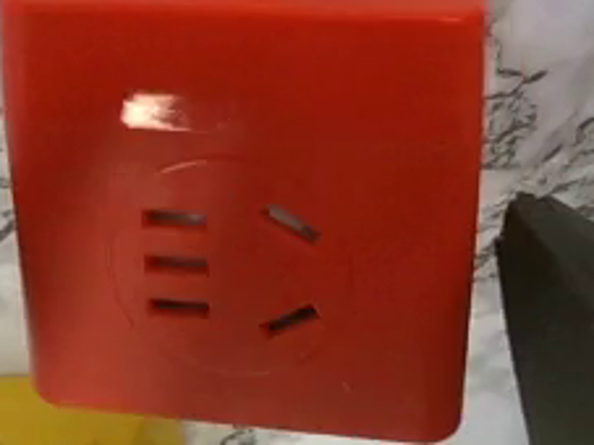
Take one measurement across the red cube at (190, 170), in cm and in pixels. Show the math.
Actual size ≈ 5.8 cm
Endpoints: (11, 165), (477, 179)
Apparent size = √((477 − 11)² + (179 − 165)²) = 466 px
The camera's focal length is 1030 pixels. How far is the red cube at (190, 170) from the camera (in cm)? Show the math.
Depth = focal length × actual size / apparent size = 1030 × 5.8 / 466 = 12.8 cm
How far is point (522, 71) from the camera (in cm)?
17.6
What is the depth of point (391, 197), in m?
0.123
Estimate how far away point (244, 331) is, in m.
0.133
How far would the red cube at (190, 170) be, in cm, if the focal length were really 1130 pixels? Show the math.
Depth = focal length × actual size / apparent size = 1130 × 5.8 / 466 = 14.1 cm
